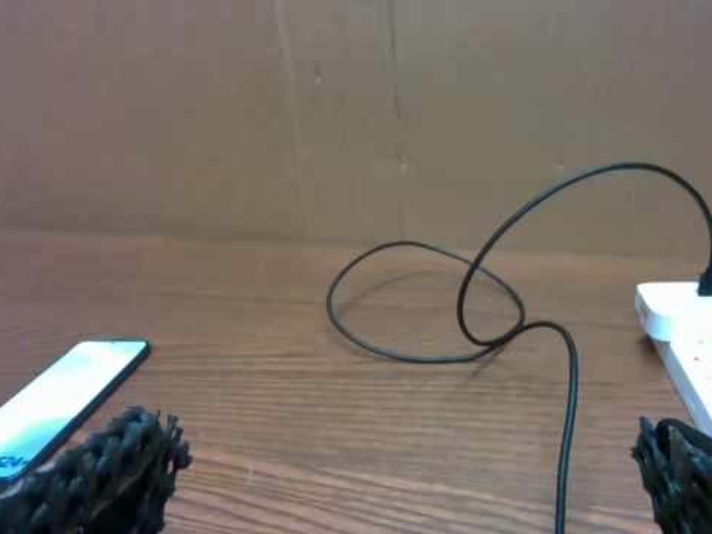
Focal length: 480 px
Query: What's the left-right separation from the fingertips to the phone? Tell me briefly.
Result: My estimate is 29.1cm to the left.
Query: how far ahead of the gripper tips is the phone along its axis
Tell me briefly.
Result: Around 19.7cm forward.
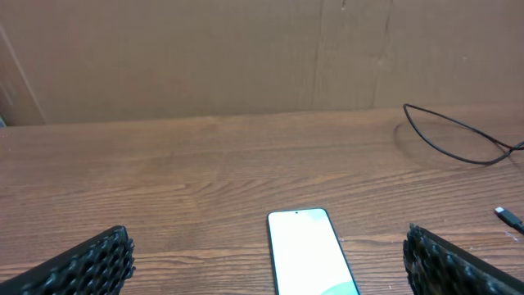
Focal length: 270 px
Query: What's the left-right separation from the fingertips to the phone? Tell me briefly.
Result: My estimate is 5.0cm to the right.
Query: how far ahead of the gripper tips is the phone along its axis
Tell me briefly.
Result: Around 11.1cm forward.
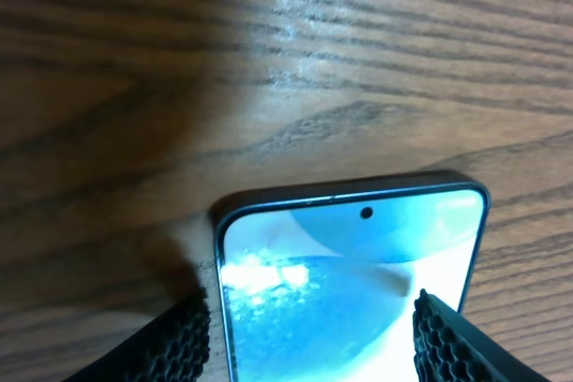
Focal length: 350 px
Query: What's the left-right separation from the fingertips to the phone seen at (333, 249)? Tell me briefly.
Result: My estimate is 1.0cm to the right.
